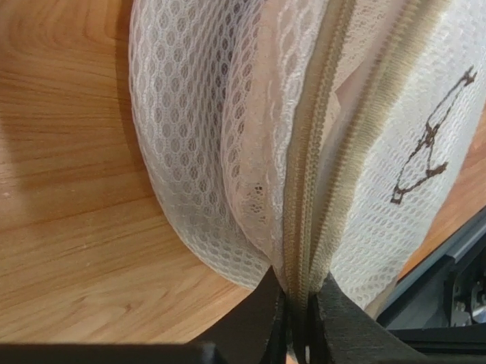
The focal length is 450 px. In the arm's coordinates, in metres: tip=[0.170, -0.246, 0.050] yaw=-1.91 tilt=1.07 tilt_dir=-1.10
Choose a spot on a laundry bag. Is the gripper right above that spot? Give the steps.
Laundry bag: pixel (206, 114)
Where the gripper would land: (207, 243)
Gap right in the picture ≈ -0.022 m
Gap up in the picture ≈ 0.050 m
Picture right, in the arm's axes = (cos(yaw), sin(yaw)) = (cos(-1.91), sin(-1.91)) = (-0.333, -0.943)
Picture up, in the arm's axes = (-sin(yaw), cos(yaw)) = (0.943, -0.333)
Move = gap right × picture right + gap up × picture up = -0.022 × (-0.333, -0.943) + 0.050 × (0.943, -0.333) = (0.054, 0.004) m
Target = tip + move = (0.170, -0.246) + (0.054, 0.004) = (0.224, -0.242) m
Length of the move = √(0.054² + 0.004²) = 0.054 m
Lined up (within 0.02 m)? 0.054 ≥ 0.02, so no
